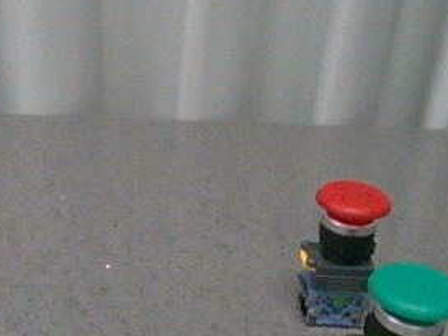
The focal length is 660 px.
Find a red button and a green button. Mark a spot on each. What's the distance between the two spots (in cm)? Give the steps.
Red button: pixel (352, 202), depth ~ 33.8 cm
Green button: pixel (414, 292), depth ~ 25.9 cm
Offset in the image plane ~ 4.0 cm
Depth offset = 33.8 - 25.9 = 7.9 cm
Total distance = sqrt(offset in the image plane**2 + depth offset**2) = sqrt(4.0**2 + 7.9**2) = 8.9 cm
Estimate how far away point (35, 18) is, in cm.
62.9
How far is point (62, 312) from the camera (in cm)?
37.7
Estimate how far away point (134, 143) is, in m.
0.622
